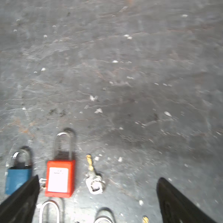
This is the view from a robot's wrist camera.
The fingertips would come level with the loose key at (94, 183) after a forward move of 65 mm.
